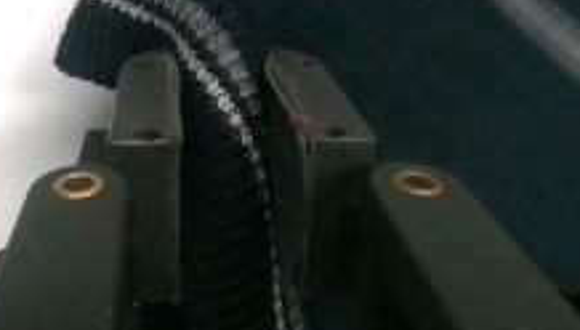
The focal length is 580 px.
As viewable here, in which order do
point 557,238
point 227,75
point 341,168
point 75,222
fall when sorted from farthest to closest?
point 557,238 > point 227,75 > point 341,168 > point 75,222

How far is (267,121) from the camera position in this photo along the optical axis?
0.373 feet

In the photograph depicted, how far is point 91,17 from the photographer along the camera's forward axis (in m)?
0.120

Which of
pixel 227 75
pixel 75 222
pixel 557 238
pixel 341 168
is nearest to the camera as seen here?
pixel 75 222

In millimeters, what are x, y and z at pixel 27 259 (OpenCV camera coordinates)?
(-30, 11, 62)

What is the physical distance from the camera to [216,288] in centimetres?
10.3

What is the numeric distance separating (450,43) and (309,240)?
119mm

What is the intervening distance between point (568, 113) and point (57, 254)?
17.0 centimetres

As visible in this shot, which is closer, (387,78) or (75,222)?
(75,222)

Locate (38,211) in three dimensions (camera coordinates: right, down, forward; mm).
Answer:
(-32, 6, 70)

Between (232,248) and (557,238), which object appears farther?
(557,238)

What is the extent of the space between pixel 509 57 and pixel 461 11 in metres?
0.020

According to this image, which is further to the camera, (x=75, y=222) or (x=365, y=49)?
(x=365, y=49)

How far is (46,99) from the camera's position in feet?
0.474

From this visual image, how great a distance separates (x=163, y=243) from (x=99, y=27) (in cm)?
5.8

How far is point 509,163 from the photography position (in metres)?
0.182

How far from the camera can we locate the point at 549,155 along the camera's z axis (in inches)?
7.31

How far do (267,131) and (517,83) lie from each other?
0.109m

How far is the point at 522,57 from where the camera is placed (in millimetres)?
194

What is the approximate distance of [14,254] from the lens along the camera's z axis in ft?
0.204

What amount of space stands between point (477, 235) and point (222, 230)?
0.047m

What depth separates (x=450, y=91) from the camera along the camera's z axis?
186mm

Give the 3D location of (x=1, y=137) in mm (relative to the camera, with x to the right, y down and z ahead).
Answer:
(-74, -7, 137)
